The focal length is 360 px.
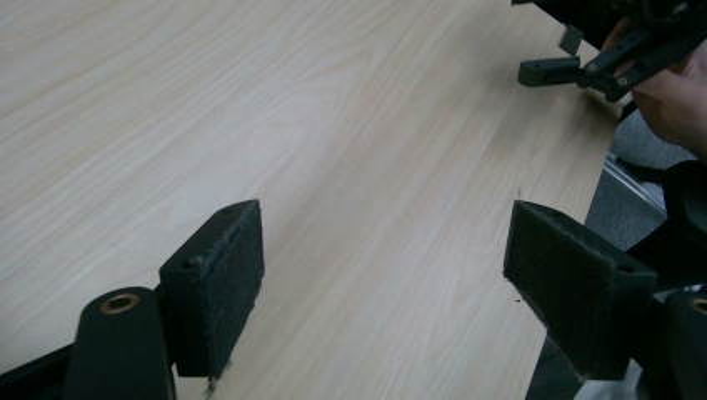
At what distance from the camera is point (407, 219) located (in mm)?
267

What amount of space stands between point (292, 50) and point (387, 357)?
24.5 centimetres

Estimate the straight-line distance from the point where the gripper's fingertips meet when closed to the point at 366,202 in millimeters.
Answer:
150

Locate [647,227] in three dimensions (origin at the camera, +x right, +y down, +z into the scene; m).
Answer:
(1.050, 0.097, 1.282)

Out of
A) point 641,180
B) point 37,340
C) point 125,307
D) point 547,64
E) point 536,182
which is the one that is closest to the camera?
point 125,307

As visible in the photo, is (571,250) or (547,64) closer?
(571,250)

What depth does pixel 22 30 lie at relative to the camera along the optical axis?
0.801 feet

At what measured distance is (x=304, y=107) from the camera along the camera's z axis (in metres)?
0.281

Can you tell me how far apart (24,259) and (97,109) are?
4.01 inches

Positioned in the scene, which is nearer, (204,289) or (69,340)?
(204,289)

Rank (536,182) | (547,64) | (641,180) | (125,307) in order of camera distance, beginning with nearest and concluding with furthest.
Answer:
(125,307) < (547,64) < (536,182) < (641,180)

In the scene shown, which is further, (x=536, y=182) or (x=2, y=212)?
(x=536, y=182)

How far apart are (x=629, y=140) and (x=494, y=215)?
151.7 centimetres

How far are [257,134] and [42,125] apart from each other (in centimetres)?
13.0

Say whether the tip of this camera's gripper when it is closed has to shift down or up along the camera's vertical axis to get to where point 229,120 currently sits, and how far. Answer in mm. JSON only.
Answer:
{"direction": "up", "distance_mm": 64}

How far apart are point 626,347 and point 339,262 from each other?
184 mm

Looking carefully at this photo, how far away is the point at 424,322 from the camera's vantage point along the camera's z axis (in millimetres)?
241

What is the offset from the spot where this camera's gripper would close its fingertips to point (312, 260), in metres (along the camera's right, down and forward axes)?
(-0.036, 0.032, 0.123)

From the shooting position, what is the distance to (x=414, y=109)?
1.014ft

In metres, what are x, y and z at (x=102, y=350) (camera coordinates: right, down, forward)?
(-0.037, 0.022, 0.053)

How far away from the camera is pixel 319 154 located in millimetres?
268

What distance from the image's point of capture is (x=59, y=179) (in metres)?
0.215

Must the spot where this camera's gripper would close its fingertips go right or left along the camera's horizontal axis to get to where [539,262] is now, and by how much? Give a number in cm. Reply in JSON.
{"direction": "right", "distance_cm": 3.5}

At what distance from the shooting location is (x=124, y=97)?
0.803ft

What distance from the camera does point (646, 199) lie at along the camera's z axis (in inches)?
52.64

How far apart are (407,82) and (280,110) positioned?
11.8cm

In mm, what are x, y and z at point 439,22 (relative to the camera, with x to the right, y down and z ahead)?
(86, -179, 363)
